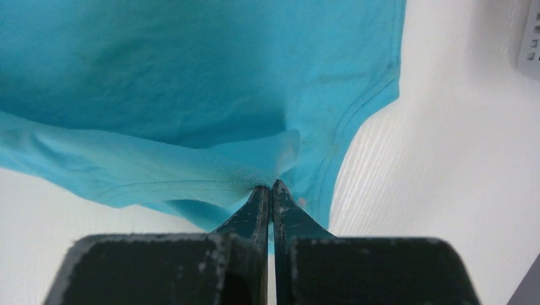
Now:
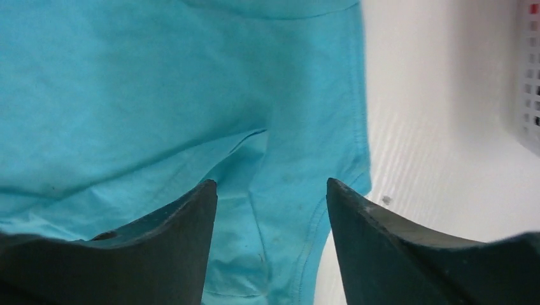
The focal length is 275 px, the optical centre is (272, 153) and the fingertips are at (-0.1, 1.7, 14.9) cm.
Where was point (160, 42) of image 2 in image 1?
out of view
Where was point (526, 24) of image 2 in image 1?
out of view
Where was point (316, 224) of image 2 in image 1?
[342, 129]
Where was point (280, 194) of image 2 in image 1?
[314, 94]
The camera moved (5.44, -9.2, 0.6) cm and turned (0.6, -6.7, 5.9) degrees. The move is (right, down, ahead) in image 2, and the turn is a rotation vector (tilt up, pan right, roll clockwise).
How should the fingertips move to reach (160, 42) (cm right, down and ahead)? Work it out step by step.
Same point in image 1: out of view, so can't triangulate
Depth ≈ 19.7 cm
Right of the camera ≈ -8.1 cm
Down from the camera ≈ -8.1 cm
From the fingertips = (right, down, depth) - fingertips = (-8.1, -8.1, 19.7) - (-0.1, 1.7, 14.9) = (-8.0, -9.8, 4.8) cm
Would closing now pinch that exact spot? no
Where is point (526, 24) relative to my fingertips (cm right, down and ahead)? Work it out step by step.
Same point in image 1: out of view, so can't triangulate
Depth ≈ 19.6 cm
Right of the camera ≈ 18.3 cm
Down from the camera ≈ -9.3 cm
From the fingertips = (right, down, depth) - fingertips = (18.3, -9.3, 19.6) - (-0.1, 1.7, 14.9) = (18.4, -11.0, 4.7) cm
Would closing now pinch that exact spot? no
